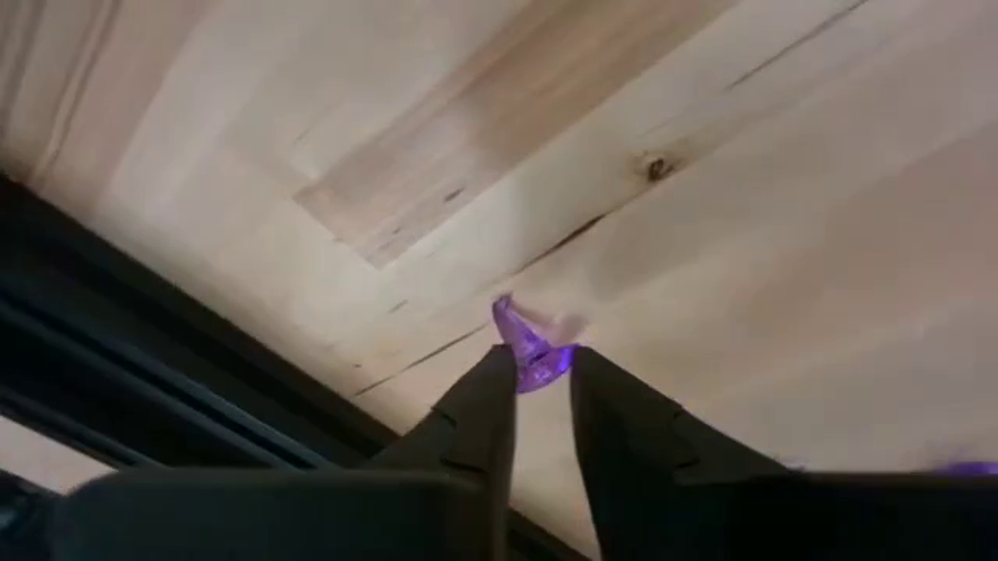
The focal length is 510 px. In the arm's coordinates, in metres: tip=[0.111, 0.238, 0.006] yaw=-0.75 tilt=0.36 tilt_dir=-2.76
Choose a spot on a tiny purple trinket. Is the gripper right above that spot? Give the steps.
Tiny purple trinket: at (541, 359)
Spot straight below the gripper: (554, 325)
Gap right in the image ≈ -0.002 m
Gap up in the image ≈ -0.010 m
Image right, in the arm's axes = (cos(yaw), sin(yaw)) = (cos(-0.75), sin(-0.75)) = (0.732, -0.682)
Image up, in the arm's axes = (-sin(yaw), cos(yaw)) = (0.682, 0.732)
Move = gap right * image right + gap up * image up = -0.002 * (0.732, -0.682) + (-0.010) * (0.682, 0.732) = (-0.008, -0.006) m
New position = tip + move = (0.111, 0.238) + (-0.008, -0.006) = (0.103, 0.232) m
Distance to move = sqrt((-0.008)^2 + (-0.006)^2) = 0.010 m
Lined up (within 0.02 m)? 0.010 < 0.02, so yes
